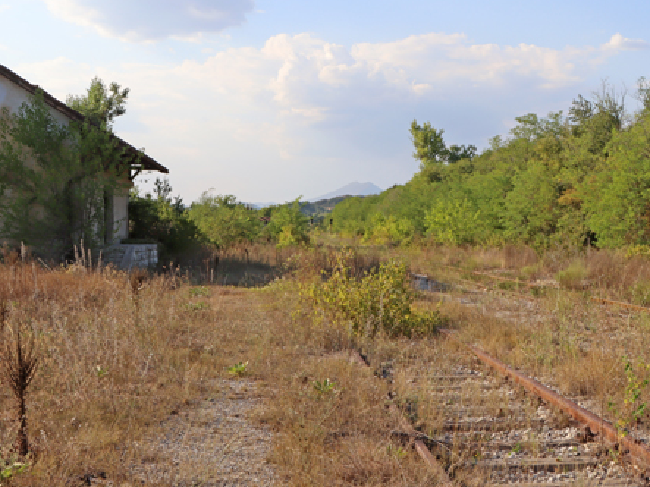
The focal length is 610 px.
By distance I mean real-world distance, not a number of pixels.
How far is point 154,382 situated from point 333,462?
10.1 feet

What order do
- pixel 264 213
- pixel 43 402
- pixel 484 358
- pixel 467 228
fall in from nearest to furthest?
pixel 43 402, pixel 484 358, pixel 467 228, pixel 264 213

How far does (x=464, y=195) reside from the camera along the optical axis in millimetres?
33263

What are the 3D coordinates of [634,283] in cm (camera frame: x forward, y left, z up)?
(1353, -683, -90)

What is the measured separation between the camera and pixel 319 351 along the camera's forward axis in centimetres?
832

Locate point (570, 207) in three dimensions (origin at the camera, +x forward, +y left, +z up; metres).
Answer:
(24.73, -9.87, 1.43)

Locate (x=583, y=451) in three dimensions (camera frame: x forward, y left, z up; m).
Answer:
(4.85, -2.05, -1.65)

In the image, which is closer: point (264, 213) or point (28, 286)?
point (28, 286)

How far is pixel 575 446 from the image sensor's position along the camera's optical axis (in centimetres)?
496

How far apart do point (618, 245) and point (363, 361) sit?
636 inches

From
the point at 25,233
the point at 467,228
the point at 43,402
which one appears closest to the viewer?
the point at 43,402

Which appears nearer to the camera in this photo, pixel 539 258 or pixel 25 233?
pixel 25 233

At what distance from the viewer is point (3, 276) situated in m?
11.0

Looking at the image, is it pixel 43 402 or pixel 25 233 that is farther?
pixel 25 233

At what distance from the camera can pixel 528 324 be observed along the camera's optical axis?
9.85 m

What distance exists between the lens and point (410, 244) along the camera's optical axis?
36.4 metres

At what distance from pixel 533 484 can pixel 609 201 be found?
1886 cm

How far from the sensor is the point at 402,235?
39.5 metres

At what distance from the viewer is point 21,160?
1678 cm

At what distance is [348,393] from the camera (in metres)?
6.03

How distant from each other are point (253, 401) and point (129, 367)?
5.29ft

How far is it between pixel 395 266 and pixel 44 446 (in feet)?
23.1

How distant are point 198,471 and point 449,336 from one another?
5439mm
